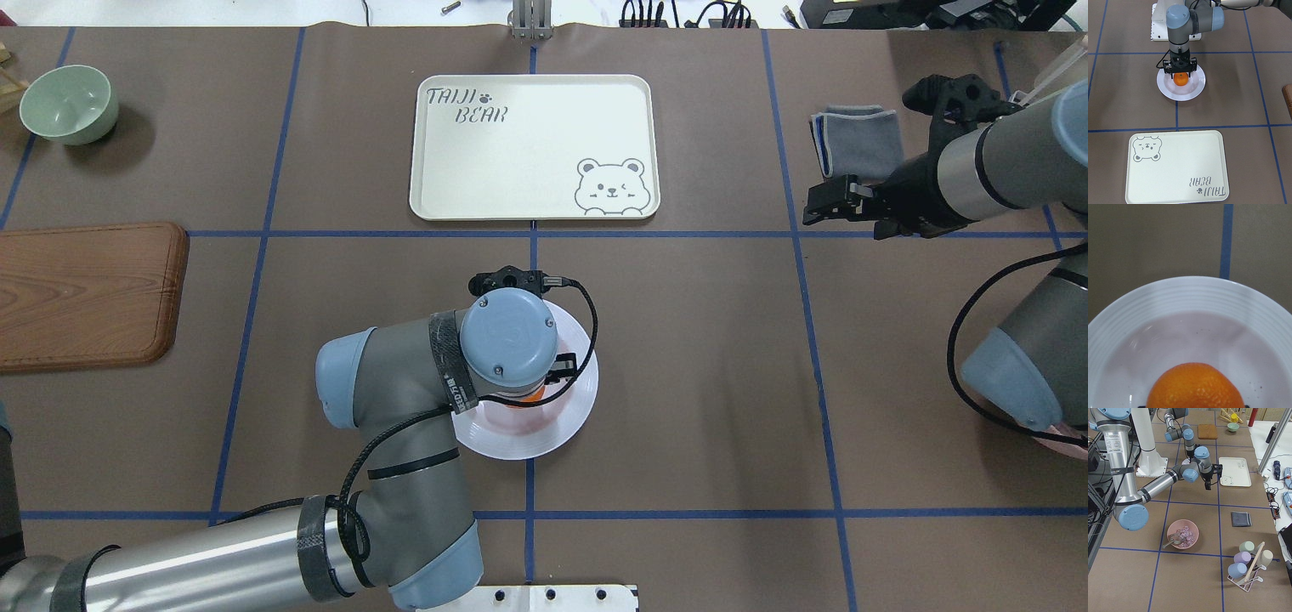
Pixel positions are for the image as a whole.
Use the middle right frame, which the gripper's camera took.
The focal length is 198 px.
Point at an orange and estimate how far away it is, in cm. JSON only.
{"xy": [1195, 387], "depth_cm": 13.2}
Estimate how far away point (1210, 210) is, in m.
0.203
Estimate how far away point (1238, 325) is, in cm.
16.7
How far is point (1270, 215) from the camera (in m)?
0.201
